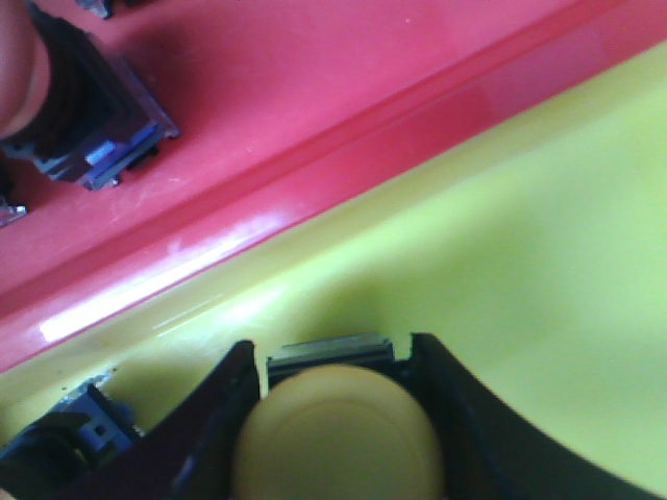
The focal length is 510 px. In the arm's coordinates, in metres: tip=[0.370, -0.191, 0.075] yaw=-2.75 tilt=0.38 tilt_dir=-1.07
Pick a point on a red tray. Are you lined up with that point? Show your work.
Red tray: at (302, 103)
Spot straight below the gripper: (343, 378)
Gap right in the image ≈ -0.013 m
Gap up in the image ≈ 0.078 m
Image right, in the arm's axes = (cos(yaw), sin(yaw)) = (cos(-2.75), sin(-2.75)) = (-0.924, -0.382)
Image up, in the arm's axes = (-sin(yaw), cos(yaw)) = (0.382, -0.924)
Move = gap right · image right + gap up · image up = -0.013 · (-0.924, -0.382) + 0.078 · (0.382, -0.924) = (0.042, -0.067) m
Target = tip + move = (0.370, -0.191) + (0.042, -0.067) = (0.412, -0.258) m
Distance to move = √(0.042² + (-0.067)²) = 0.079 m
Lined up (within 0.02 m)? 0.079 ≥ 0.02, so no
